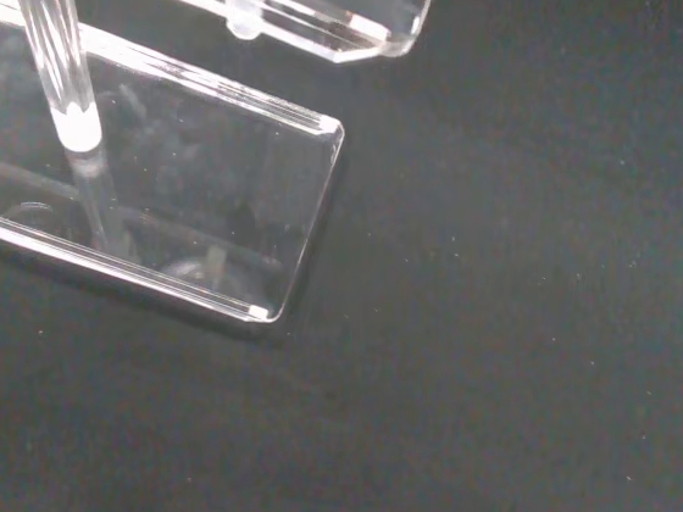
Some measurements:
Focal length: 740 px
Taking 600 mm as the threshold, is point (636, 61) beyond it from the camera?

No

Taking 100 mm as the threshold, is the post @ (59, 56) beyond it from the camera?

Yes

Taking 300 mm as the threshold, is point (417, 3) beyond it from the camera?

No

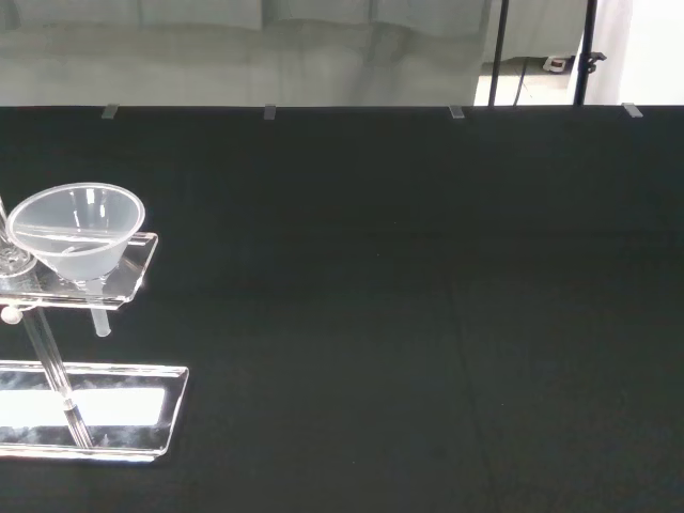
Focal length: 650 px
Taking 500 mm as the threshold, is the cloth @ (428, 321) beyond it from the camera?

Yes

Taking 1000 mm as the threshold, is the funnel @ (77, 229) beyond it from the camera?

No

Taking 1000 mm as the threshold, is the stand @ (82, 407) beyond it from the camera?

No

